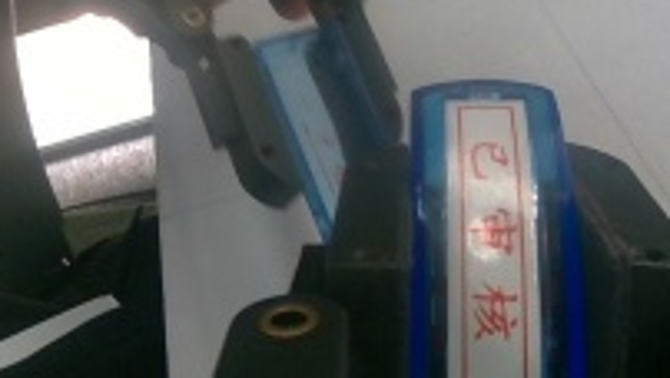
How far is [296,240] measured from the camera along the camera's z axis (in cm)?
29.4

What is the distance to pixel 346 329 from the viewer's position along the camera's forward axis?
6.9 centimetres

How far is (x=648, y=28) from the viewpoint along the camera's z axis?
0.33 metres

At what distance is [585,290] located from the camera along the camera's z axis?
78 millimetres

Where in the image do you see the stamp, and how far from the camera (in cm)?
(495, 266), 7.9 cm

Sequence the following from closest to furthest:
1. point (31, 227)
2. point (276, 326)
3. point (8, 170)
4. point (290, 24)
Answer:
point (276, 326)
point (290, 24)
point (8, 170)
point (31, 227)

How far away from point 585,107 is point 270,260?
0.15m

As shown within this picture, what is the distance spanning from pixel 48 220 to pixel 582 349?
485 mm

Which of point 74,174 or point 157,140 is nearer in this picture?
point 157,140

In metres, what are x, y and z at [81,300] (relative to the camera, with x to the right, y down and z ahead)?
(-0.133, 0.059, 0.402)

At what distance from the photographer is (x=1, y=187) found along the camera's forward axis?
477 mm

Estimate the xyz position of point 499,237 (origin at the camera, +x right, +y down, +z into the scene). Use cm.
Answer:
(1.9, 0.5, 8.0)

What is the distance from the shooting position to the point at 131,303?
1.148 ft

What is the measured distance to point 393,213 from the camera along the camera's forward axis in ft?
0.28

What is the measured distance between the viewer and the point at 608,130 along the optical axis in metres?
0.30

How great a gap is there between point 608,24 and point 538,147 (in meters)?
0.28

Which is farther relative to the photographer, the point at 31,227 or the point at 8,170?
the point at 31,227
